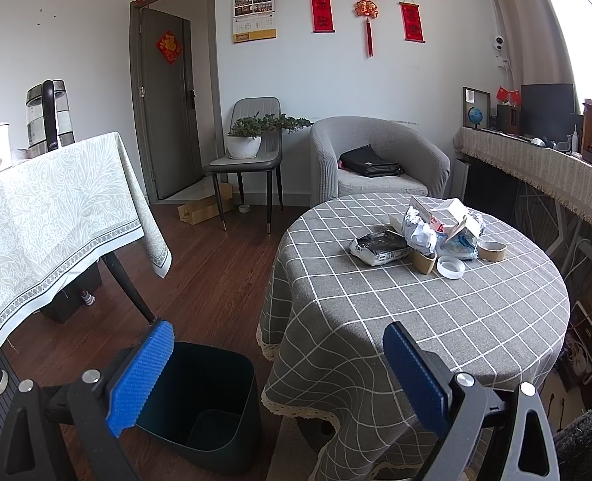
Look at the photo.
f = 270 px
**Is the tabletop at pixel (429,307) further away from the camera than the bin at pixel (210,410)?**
No

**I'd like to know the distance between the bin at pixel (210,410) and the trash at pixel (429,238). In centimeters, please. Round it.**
69

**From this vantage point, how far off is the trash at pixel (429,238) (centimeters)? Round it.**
29

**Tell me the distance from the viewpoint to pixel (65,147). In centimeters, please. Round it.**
37

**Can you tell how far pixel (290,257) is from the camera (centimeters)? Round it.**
34

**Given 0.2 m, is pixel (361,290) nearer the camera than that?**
No

